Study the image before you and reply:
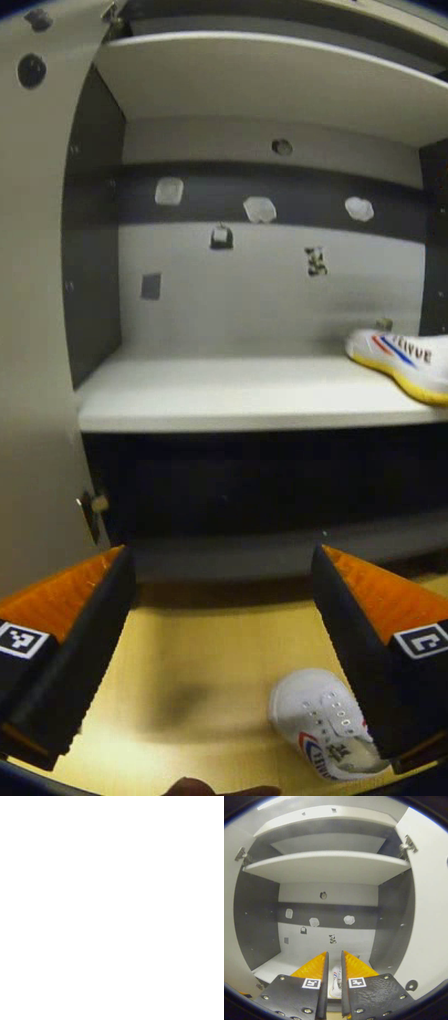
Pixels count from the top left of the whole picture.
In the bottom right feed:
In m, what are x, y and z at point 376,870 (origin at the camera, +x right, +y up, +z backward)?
(0.109, 0.114, -0.235)

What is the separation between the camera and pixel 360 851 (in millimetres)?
370

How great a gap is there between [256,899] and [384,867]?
442mm

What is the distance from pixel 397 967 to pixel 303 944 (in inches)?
16.94

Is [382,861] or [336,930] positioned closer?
[382,861]

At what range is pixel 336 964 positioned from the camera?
0.417m

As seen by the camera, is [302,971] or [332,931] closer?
[302,971]

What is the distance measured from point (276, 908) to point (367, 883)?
45.6 cm

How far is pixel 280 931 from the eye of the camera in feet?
1.507

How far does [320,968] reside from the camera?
93 millimetres

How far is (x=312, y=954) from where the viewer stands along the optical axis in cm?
45.3

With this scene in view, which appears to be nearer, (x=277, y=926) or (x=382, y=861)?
(x=382, y=861)

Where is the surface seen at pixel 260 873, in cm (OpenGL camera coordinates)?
(-26.2, 14.1, -25.5)

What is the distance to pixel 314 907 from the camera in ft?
1.449

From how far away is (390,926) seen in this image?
0.281 m

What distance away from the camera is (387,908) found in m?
0.313

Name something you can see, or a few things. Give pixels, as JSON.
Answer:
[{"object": "shoe", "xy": [336, 979]}]

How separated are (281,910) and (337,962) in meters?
0.410
